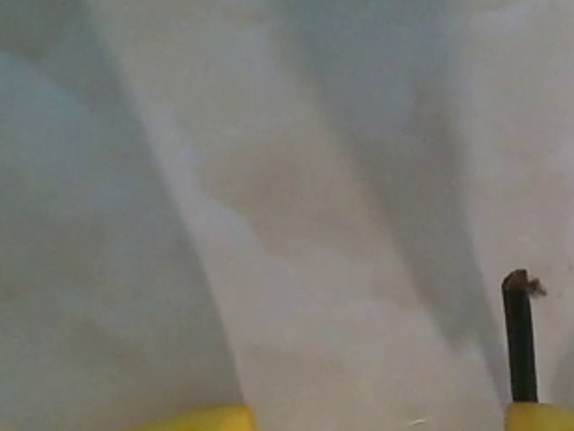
- Depth of the spot at <168, 181> from the viewer? In centimeters, please. Use a full sentence.
- The range from the camera to the spot at <168, 181> is 9.5 cm.
- Could you tell me how far apart the spot at <573, 78> and the spot at <28, 78> really are? In centimeters, please. Use a full sentence.
- A string stretched from the spot at <573, 78> to the spot at <28, 78> would measure 7.2 cm.
- What's the straight distance from the spot at <233, 426> over to the spot at <290, 348>? In centimeters, please. Use a full sentence.
- The actual distance between the spot at <233, 426> and the spot at <290, 348> is close to 1.4 cm.
